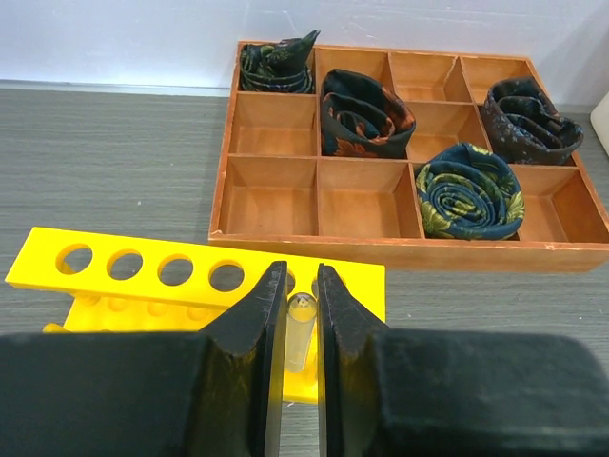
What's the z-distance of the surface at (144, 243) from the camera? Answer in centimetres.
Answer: Its depth is about 23.5cm.
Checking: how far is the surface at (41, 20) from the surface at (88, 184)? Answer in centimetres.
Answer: 19.6cm
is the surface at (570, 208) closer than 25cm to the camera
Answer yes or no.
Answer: No
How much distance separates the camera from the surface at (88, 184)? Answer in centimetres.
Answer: Estimated at 36.7cm.
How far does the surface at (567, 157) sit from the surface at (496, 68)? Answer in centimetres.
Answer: About 14.9cm.
